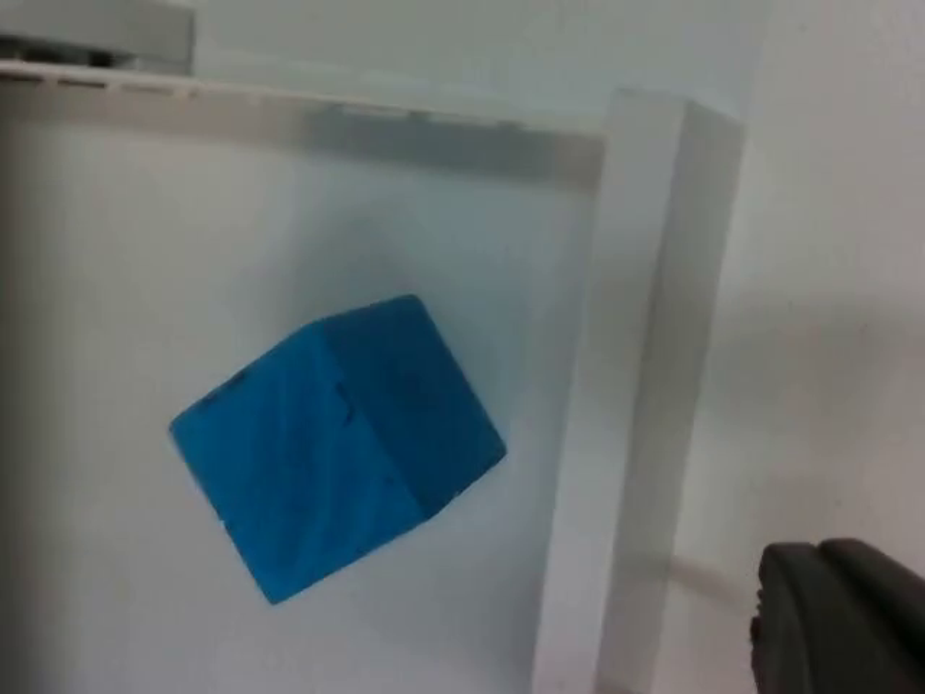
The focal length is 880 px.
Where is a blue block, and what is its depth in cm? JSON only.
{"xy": [337, 441], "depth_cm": 19.2}
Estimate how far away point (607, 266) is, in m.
0.153
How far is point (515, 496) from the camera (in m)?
0.239
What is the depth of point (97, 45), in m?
0.251
